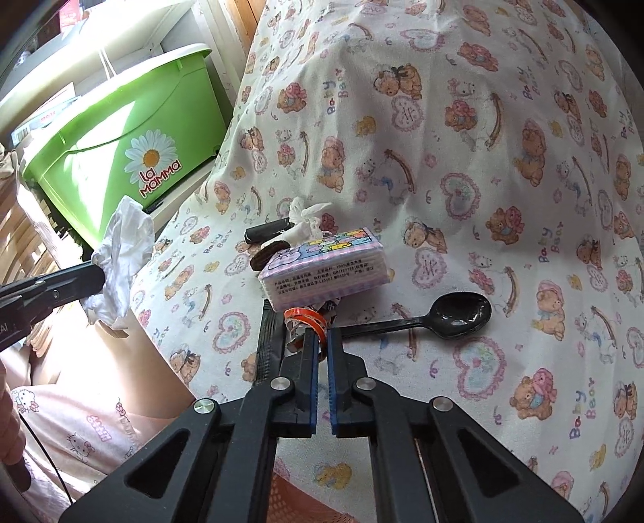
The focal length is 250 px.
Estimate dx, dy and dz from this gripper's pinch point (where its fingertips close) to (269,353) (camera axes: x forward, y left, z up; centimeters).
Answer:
(1.9, 3.4, -1.6)

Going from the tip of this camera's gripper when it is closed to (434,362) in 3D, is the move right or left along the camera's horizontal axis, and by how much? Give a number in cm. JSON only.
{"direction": "right", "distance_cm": 6.2}

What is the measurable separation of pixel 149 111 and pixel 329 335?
490 millimetres

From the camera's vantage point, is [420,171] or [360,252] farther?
[420,171]

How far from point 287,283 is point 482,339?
11.8 centimetres

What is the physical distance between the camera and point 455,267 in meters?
0.145

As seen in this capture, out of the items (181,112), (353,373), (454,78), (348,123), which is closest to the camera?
(353,373)

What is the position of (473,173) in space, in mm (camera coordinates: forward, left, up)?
(146, -110, 71)

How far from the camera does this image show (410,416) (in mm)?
66

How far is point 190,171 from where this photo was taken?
439 mm

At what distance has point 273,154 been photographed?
23.4 centimetres

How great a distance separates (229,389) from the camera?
0.142m

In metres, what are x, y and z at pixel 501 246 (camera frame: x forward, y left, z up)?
(0.151, -0.137, 0.019)

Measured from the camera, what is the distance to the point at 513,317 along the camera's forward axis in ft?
0.393

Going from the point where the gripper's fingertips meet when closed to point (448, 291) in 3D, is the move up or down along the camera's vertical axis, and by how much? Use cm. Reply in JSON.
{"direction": "up", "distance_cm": 2.4}

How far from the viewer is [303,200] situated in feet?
0.757

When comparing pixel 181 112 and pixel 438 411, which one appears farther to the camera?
pixel 181 112

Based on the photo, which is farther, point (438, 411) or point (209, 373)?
point (209, 373)

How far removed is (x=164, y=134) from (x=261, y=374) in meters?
0.469

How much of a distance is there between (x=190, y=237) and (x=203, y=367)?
198mm

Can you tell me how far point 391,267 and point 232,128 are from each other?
0.363 meters

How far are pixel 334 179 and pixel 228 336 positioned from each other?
0.511 feet

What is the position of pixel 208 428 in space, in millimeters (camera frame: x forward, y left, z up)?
(55, 33, -45)

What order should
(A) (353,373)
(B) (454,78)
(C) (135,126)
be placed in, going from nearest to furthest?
(A) (353,373) → (B) (454,78) → (C) (135,126)

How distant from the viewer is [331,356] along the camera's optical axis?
0.096m

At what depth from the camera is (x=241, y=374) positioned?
0.148 meters

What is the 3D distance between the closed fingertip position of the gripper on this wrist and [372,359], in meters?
0.032
